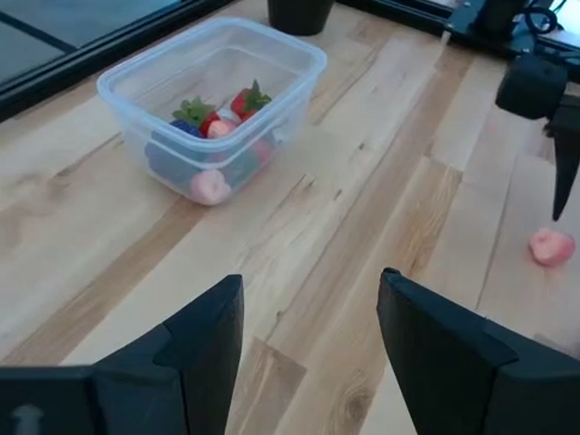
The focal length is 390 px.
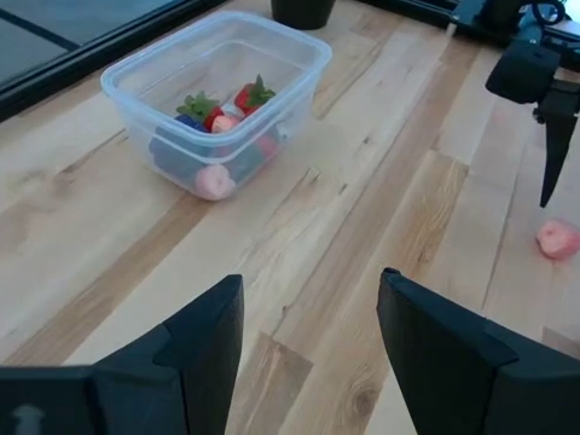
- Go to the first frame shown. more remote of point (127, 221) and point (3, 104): Point (3, 104).
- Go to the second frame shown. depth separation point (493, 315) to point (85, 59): 121 millimeters.
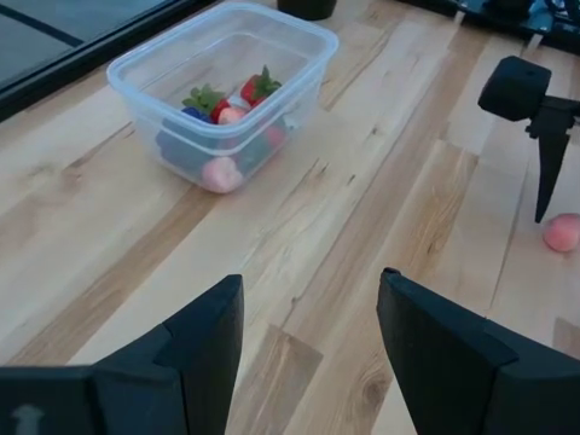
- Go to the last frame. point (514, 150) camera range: 403 millimeters.
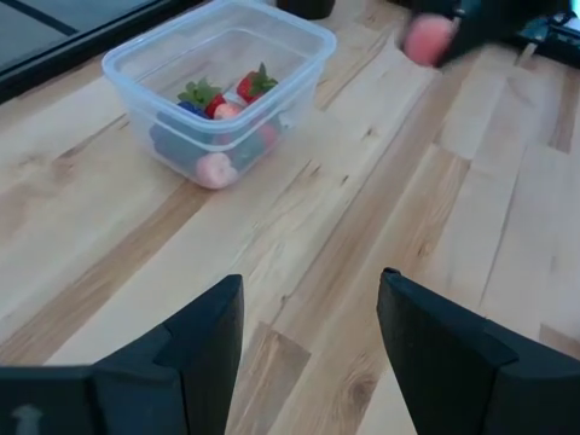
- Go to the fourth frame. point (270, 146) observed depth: 346 millimeters.
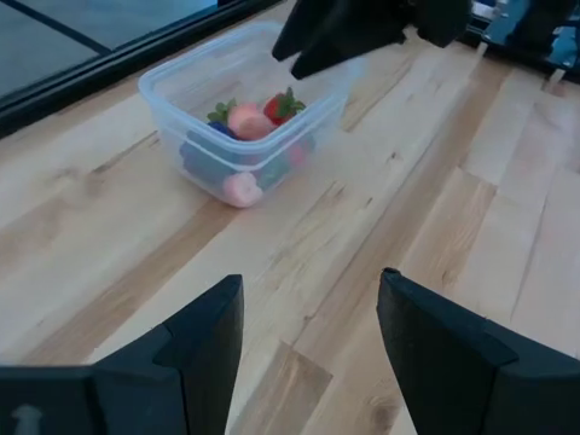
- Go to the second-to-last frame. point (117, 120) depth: 359 millimeters.
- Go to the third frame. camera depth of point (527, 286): 299 millimeters.
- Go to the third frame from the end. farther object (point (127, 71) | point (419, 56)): Point (419, 56).
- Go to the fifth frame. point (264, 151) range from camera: 267 millimeters.
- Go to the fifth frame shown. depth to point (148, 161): 352 millimeters.
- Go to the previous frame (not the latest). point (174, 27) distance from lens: 312 millimeters.
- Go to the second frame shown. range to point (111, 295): 260 millimeters.
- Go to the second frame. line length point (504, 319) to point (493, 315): 8 millimeters.
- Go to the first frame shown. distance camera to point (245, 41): 375 millimeters.
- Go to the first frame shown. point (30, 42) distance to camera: 2026 millimeters.
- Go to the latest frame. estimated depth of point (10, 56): 1960 millimeters.
